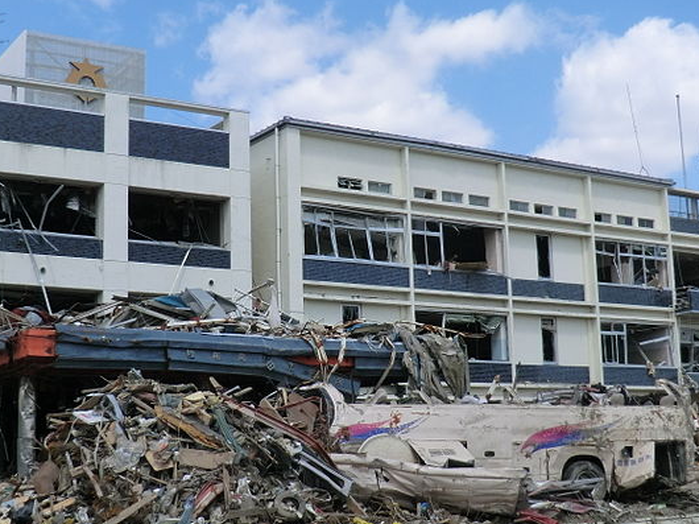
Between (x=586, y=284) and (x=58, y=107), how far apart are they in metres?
22.1

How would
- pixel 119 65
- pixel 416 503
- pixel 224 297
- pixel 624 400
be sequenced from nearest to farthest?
pixel 416 503 → pixel 624 400 → pixel 224 297 → pixel 119 65

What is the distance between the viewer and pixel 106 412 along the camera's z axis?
1885cm

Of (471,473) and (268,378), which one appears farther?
(268,378)

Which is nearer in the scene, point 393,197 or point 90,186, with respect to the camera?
point 90,186

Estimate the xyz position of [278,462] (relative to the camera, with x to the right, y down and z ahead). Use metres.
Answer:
(-1.22, 3.45, 18.38)

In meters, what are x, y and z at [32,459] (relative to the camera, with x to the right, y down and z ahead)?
(-6.83, 4.26, 22.86)

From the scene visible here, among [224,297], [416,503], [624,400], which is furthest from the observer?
[224,297]

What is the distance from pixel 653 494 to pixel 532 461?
361 cm

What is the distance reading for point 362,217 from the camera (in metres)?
37.7

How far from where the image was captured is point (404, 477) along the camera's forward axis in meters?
17.8

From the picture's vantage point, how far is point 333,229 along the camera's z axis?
36.8m

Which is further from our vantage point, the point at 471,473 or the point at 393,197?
the point at 393,197

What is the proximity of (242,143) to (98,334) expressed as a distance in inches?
495

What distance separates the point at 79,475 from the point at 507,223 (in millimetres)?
26598

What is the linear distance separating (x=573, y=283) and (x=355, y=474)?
26499 millimetres

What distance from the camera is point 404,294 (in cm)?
3776

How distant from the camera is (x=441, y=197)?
3991 cm

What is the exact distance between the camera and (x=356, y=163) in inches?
1493

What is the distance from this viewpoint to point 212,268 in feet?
106

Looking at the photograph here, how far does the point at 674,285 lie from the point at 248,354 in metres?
28.8

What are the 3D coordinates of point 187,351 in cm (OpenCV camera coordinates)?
(-355, 197, 2344)

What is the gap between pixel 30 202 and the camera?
31115mm
